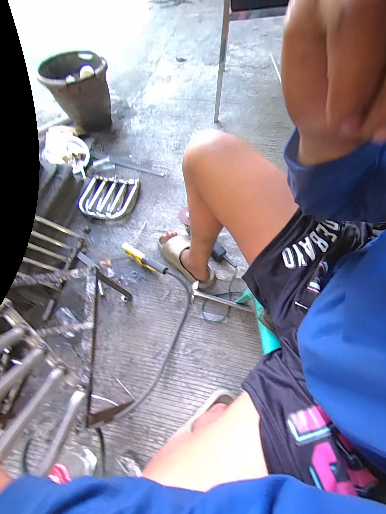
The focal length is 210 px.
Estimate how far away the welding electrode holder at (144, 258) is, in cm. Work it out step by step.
Endpoints: (122, 246), (166, 273)
Physical size ≈ 20.8 cm
Apparent size = √((166 − 122)² + (273 − 246)²) = 52 px
Distance from the camera = focal length × physical size ÷ apparent size = 210 × 20.8 ÷ 52 = 84.0 cm
